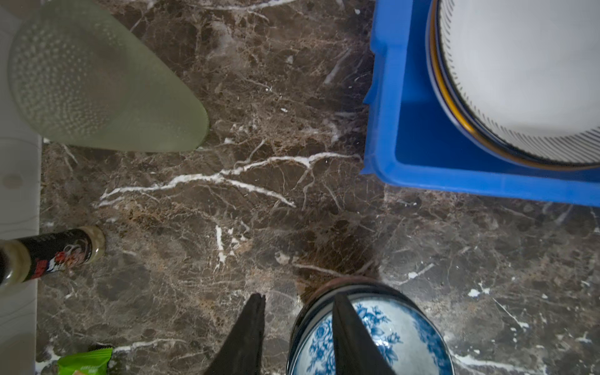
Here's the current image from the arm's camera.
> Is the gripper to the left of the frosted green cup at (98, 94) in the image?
No
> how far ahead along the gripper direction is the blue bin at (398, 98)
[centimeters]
Around 7.3 cm
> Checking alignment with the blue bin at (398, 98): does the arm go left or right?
Right
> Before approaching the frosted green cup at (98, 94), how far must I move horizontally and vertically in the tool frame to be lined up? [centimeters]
10.9 cm to the left and 7.9 cm up
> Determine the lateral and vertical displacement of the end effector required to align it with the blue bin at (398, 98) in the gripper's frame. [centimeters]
6.3 cm to the right and 7.6 cm up
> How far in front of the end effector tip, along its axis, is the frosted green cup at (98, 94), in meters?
Around 0.067 m
